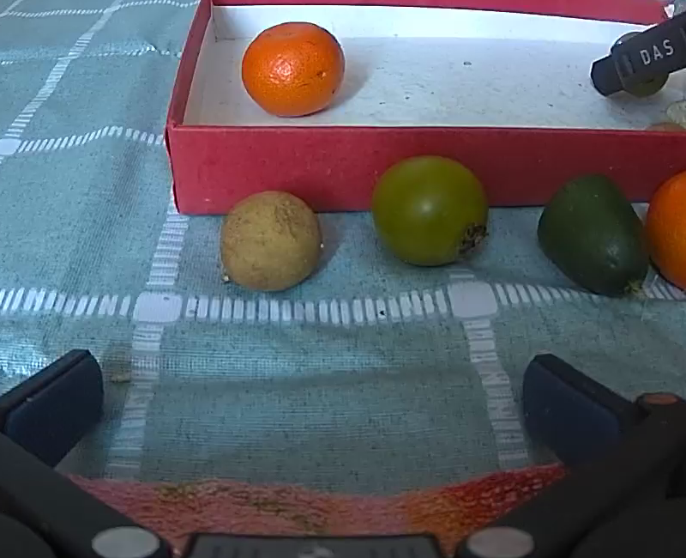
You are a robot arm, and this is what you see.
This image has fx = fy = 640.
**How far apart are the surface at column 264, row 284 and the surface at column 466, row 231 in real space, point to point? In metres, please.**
My estimate is 0.060 metres.

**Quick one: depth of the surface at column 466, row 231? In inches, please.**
Roughly 7.2 inches.

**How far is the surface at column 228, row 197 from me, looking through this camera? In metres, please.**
The depth is 0.207 metres.

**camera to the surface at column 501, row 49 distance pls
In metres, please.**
Approximately 0.348 metres.

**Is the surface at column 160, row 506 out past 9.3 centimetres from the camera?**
yep

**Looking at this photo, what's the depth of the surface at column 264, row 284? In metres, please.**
It's roughly 0.179 metres from the lens.

